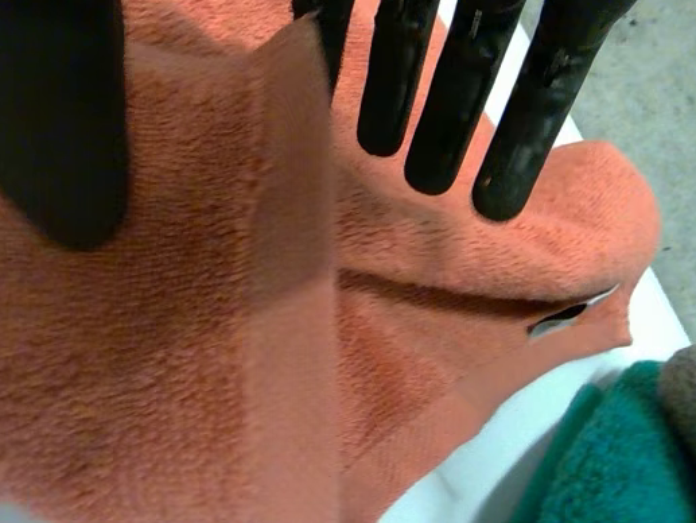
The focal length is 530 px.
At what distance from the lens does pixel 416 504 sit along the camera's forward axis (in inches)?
6.38

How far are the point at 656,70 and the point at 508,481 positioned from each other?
0.403 metres

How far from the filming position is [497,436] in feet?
0.668

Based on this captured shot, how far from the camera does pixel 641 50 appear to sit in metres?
0.452

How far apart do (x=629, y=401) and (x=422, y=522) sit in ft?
0.359

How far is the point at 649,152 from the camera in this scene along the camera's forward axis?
46.3 cm

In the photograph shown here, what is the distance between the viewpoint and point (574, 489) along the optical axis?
0.152 metres

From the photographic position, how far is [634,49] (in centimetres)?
45.5

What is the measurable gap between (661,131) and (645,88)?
0.040 metres

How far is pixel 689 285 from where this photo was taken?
46.4cm

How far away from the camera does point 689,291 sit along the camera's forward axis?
0.465 m

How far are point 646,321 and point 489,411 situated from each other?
26.1 cm

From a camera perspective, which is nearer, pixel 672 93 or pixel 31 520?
pixel 31 520

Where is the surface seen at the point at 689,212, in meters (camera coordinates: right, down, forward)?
(0.287, -0.042, 0.454)

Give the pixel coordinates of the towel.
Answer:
(101, 388)

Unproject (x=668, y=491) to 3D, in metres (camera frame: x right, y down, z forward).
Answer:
(0.092, 0.066, 0.160)
